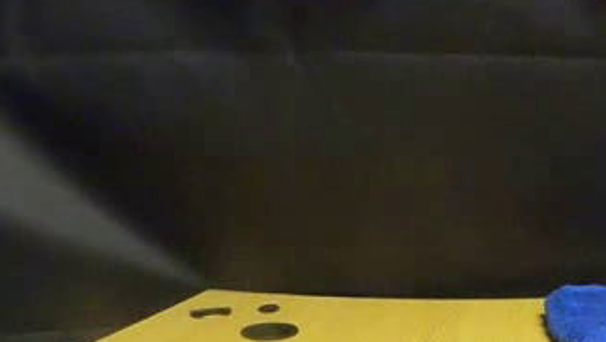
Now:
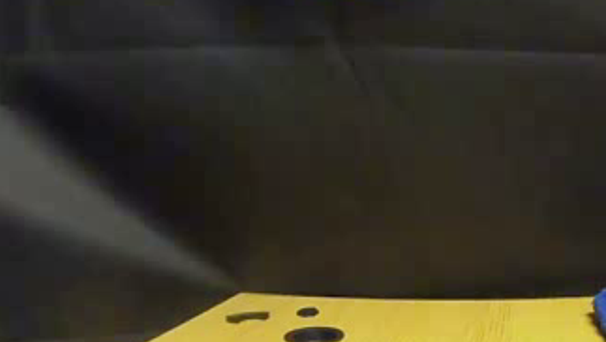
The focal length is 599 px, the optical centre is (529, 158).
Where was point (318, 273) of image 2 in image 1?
[282, 272]
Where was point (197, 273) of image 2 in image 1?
[169, 270]
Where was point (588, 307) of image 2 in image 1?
[539, 308]
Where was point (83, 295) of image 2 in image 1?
[63, 291]
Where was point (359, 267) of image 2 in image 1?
[322, 267]
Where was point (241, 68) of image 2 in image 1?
[203, 73]
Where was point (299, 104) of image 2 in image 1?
[258, 107]
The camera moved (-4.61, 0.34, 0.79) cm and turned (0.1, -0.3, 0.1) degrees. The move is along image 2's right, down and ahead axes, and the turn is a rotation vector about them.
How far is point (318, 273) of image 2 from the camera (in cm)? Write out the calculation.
Same point in image 1: (282, 272)
Lens distortion: too large to triangulate
Depth ≈ 61.8 cm
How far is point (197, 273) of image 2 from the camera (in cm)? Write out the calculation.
Same point in image 1: (169, 270)
Lens distortion: too large to triangulate
Depth ≈ 60.4 cm
